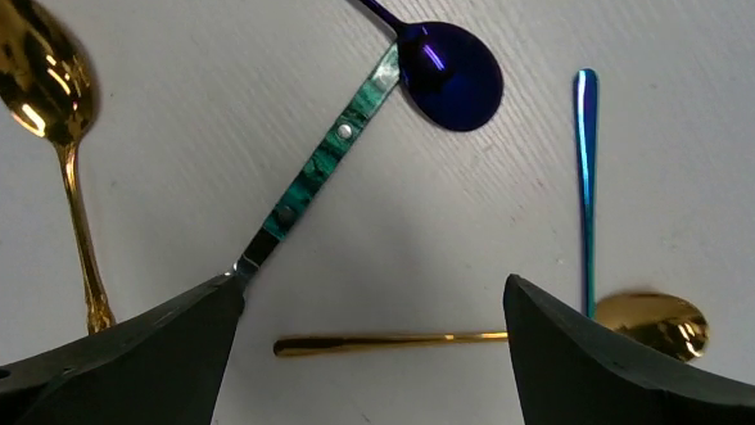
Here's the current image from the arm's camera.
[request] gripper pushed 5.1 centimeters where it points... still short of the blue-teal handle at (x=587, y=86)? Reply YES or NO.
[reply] YES.
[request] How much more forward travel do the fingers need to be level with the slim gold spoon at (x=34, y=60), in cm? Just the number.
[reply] 10.3
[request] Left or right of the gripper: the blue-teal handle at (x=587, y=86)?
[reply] right
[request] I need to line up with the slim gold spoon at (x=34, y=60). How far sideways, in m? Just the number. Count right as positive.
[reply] -0.143
